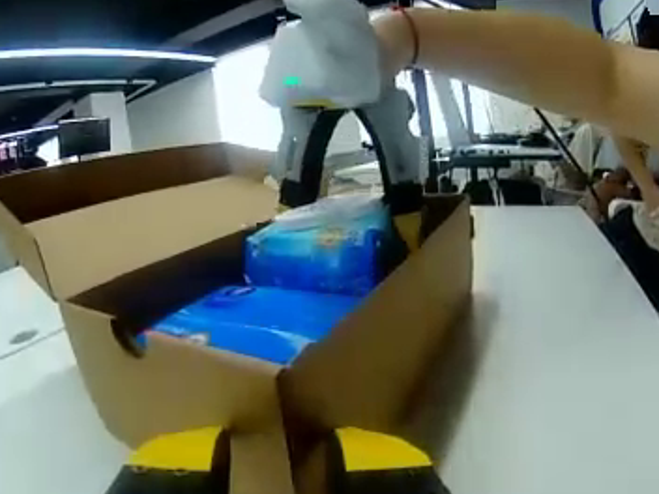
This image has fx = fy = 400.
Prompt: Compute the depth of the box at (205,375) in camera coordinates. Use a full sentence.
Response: The estimated depth of the box at (205,375) from the camera is 4.6in.

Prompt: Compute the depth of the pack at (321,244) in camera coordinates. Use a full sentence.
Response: The estimated depth of the pack at (321,244) from the camera is 9.7in.

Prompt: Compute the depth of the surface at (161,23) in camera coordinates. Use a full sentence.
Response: The estimated depth of the surface at (161,23) from the camera is 148.1in.

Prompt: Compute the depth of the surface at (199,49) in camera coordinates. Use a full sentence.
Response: The estimated depth of the surface at (199,49) from the camera is 190.2in.

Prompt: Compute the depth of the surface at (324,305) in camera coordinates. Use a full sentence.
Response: The estimated depth of the surface at (324,305) from the camera is 8.8in.

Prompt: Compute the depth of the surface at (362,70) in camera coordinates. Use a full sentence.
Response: The estimated depth of the surface at (362,70) from the camera is 8.7in.

